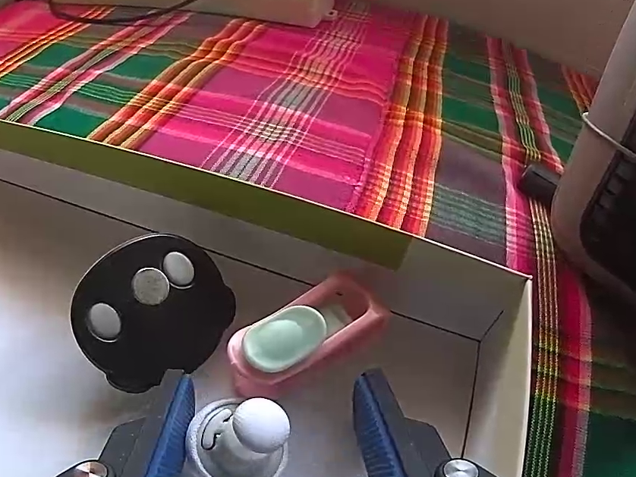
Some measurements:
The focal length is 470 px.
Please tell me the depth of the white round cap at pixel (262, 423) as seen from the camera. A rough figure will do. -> Approximately 4 inches
